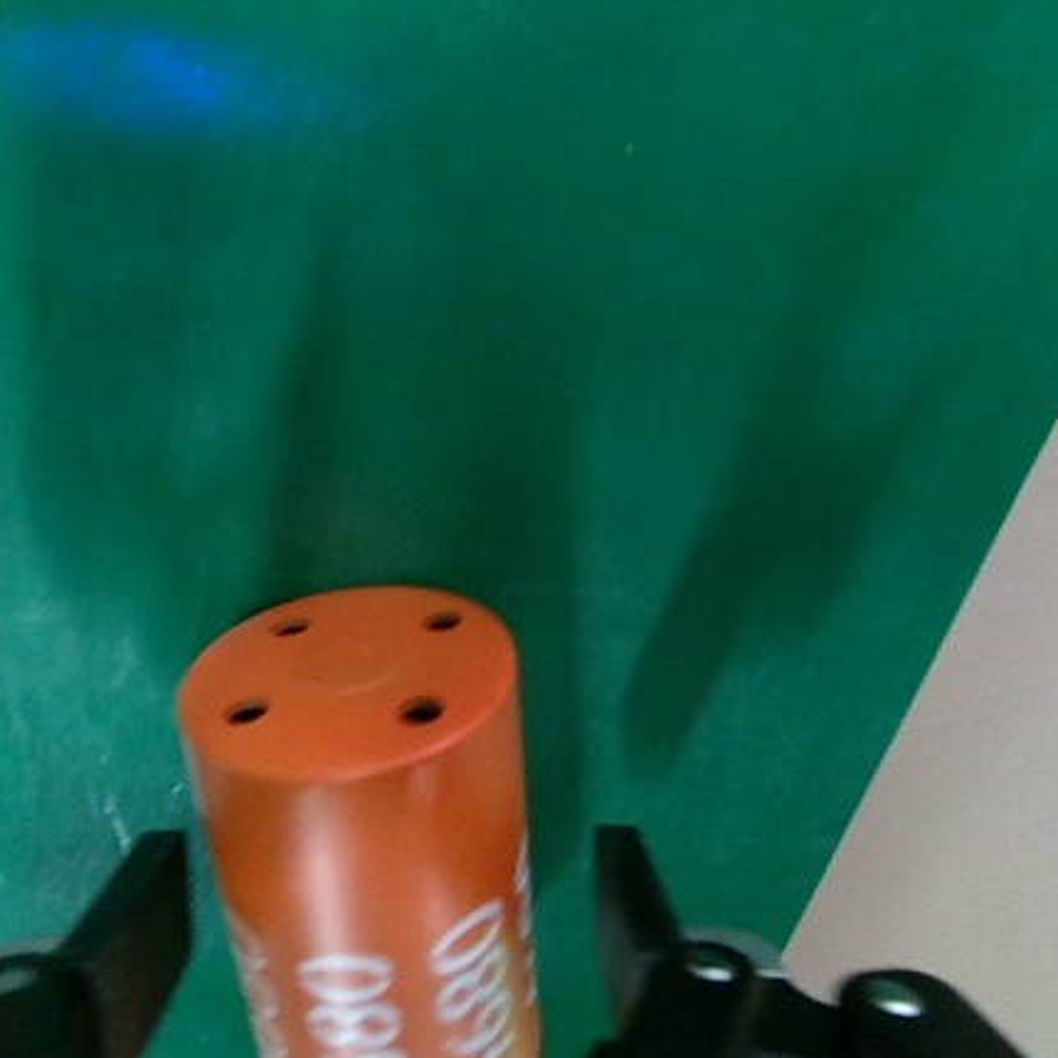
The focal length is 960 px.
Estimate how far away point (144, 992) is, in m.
0.13
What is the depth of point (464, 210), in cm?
12.1
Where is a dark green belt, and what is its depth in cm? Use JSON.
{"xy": [644, 277], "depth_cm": 12.5}
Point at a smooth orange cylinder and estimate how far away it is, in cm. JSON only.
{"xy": [361, 822], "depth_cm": 11.4}
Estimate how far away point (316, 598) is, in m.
0.14
